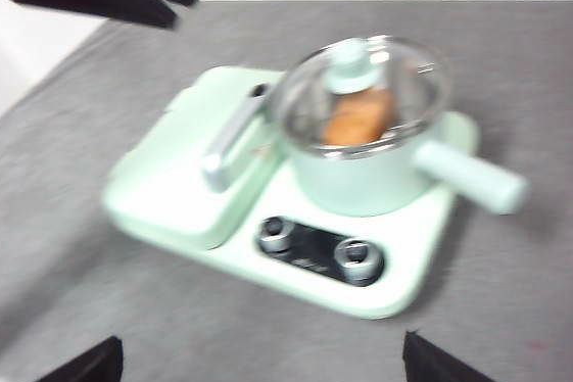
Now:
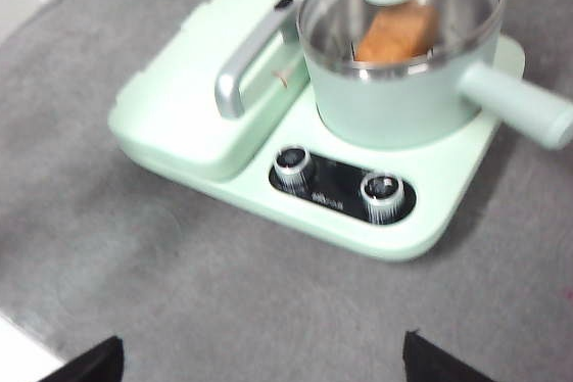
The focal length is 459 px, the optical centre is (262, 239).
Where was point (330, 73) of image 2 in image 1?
[304, 152]
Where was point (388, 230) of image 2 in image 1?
[367, 290]
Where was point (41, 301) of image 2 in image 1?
[38, 373]
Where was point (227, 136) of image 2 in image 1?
[214, 208]
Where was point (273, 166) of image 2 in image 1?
[257, 235]
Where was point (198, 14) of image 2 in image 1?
[182, 99]
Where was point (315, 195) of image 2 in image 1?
[297, 260]
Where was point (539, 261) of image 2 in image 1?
[505, 313]
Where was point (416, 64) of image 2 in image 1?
[378, 146]
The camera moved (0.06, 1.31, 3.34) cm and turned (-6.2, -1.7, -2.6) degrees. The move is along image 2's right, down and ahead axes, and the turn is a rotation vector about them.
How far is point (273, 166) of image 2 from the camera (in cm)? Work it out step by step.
Same point in image 1: (257, 235)
Lens distortion: small
With the camera's turn undone = (257, 235) rotated by (6.2, 1.7, 2.6) degrees = (272, 185)
Shift in y = 185 - 166 = 19 px
Pixels from centre = 185 - 239 = -54 px
Depth = (focal length * move down - pixels from centre * move ahead) / shift = (459 * 1.31 - (-54) * 3.34) / 19 = (601.29 - (-180.36)) / 19 = 781.65 / 19 = 41.1 cm
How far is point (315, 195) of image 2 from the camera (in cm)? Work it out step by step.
Same point in image 1: (297, 260)
Lens distortion: small
With the camera's turn undone = (297, 260) rotated by (6.2, 1.7, 2.6) degrees = (311, 212)
Shift in y = 212 - 195 = 17 px
Pixels from centre = 212 - 239 = -27 px
Depth = (focal length * move down - pixels from centre * move ahead) / shift = (459 * 1.31 - (-27) * 3.34) / 17 = (601.29 - (-90.18)) / 17 = 691.47 / 17 = 40.7 cm
